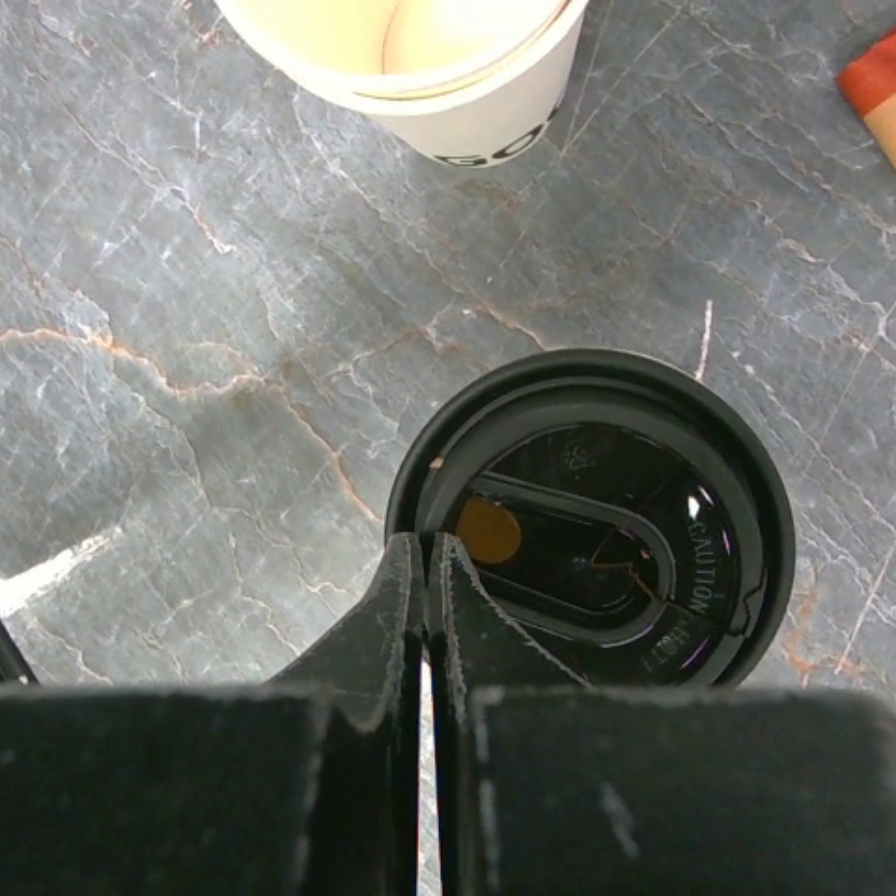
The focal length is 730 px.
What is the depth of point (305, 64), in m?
0.151
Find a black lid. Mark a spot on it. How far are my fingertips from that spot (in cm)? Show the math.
Where the fingertips would meet: at (429, 551), depth: about 14.9 cm
Black lid: at (618, 508), depth: about 15.6 cm
Ahead = object depth - fingertip depth = 15.6 - 14.9 = 0.7 cm
Right of the fingertips: about 4.0 cm
Down from the fingertips: about -0.8 cm
Distance = sqrt(ahead^2 + right^2 + down^2) = sqrt(0.7^2 + 4.0^2 + (-0.8)^2) = 4.1 cm
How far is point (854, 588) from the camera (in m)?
0.263
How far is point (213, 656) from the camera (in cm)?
31.6
